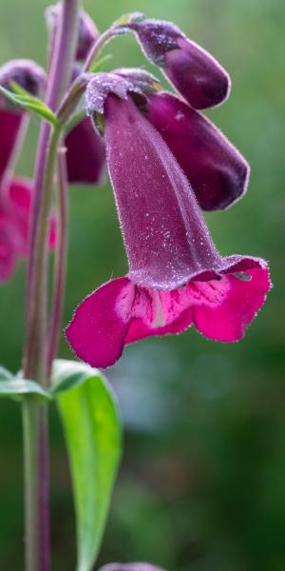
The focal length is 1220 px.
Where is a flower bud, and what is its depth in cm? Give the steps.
Pixel: (183, 63)
Opposite edges: (132, 22), (223, 100)
Apparent size = √((223 - 132)² + (100 - 22)²) = 120 px
Physical size ≈ 1.7 cm
Depth = focal length × physical size / apparent size = 1220 × 1.7 / 120 = 17.3 cm
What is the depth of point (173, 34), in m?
0.174
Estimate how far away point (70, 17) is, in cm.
18.4
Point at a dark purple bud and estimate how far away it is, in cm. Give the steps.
Pixel: (199, 151)
Opposite edges: (156, 93), (237, 199)
Apparent size = √((237 - 156)² + (199 - 93)²) = 133 px
Physical size ≈ 1.9 cm
Depth = focal length × physical size / apparent size = 1220 × 1.9 / 133 = 17.4 cm
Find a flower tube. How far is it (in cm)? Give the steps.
Pixel: (161, 254)
Opposite edges: (129, 98), (175, 332)
Apparent size = √((175 - 129)² + (332 - 98)²) = 238 px
Physical size ≈ 3.1 cm
Depth = focal length × physical size / apparent size = 1220 × 3.1 / 238 = 15.9 cm
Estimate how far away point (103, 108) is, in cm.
16.3
